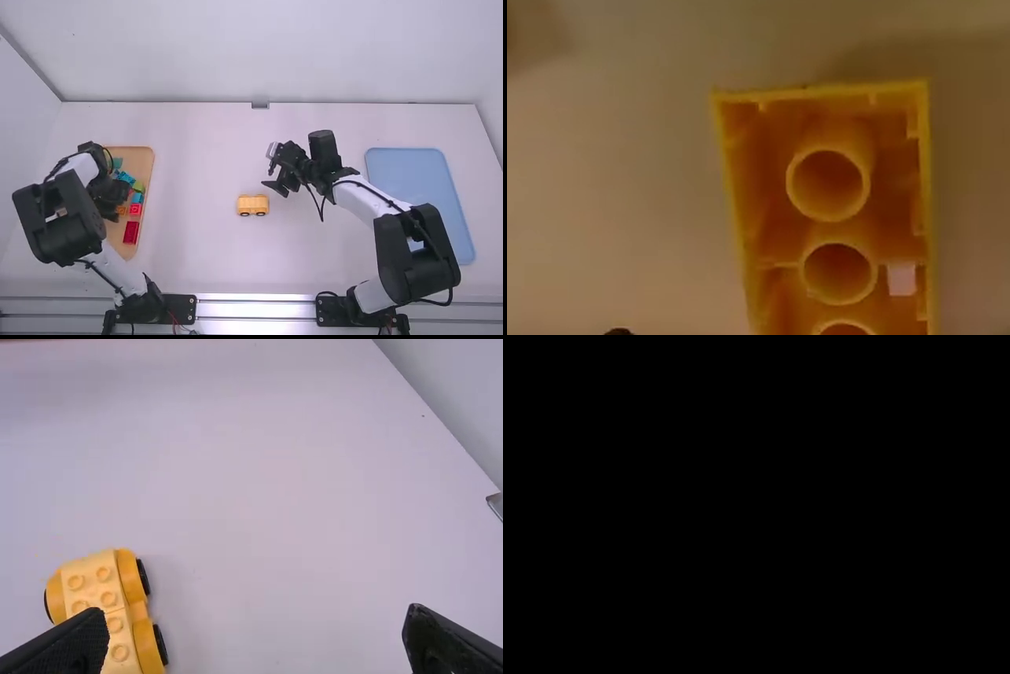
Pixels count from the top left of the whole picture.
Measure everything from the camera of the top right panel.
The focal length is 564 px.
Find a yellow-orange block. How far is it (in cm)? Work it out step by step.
Position in the image: (838, 253)
Edges: (741, 260), (932, 252)
Size in pixels = sqrt((932 - 741)**2 + (260 - 252)**2) = 191 px
Actual size ~ 3.3 cm
Distance = focal length * actual size / size in pixels = 564 * 3.3 / 191 = 9.7 cm
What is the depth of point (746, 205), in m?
0.096
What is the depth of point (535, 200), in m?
0.126
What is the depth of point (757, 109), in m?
0.093
